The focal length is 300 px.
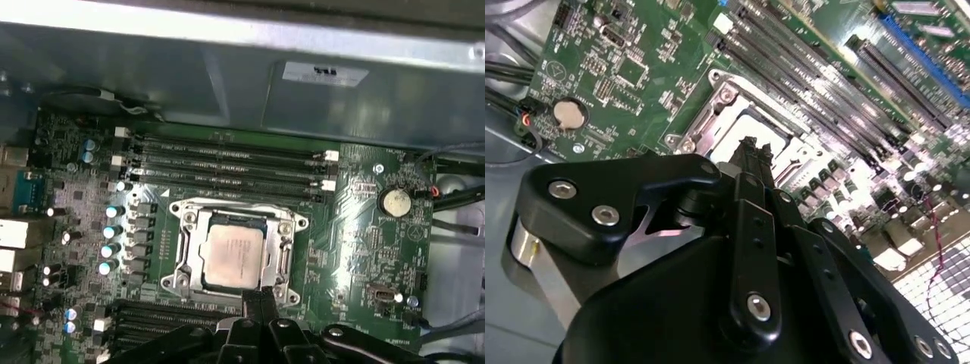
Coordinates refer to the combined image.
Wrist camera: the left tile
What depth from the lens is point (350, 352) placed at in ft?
0.326

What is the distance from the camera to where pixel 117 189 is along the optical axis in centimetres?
22.3

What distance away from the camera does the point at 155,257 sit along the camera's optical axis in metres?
0.222

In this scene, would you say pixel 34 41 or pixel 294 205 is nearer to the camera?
pixel 34 41

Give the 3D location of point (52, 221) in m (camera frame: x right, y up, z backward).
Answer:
(-0.140, -0.027, -0.222)

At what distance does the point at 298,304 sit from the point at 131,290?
0.408 feet

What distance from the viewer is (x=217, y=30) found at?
76 mm

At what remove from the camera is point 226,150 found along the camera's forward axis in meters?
0.223

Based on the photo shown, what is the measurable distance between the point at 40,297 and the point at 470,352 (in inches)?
13.03

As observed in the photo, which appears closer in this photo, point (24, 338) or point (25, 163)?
point (25, 163)

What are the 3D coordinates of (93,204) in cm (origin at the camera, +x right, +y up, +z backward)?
(-11.0, -1.4, -22.4)

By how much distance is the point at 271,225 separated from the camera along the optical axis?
8.49 inches

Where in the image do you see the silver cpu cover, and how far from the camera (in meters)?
(286, 251), 0.215 meters

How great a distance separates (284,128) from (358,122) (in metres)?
0.052

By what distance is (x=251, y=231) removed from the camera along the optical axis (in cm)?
21.4

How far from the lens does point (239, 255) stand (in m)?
0.214

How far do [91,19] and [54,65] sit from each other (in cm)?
8.1

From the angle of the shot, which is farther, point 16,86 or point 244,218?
point 244,218

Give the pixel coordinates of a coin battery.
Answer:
(394, 200)
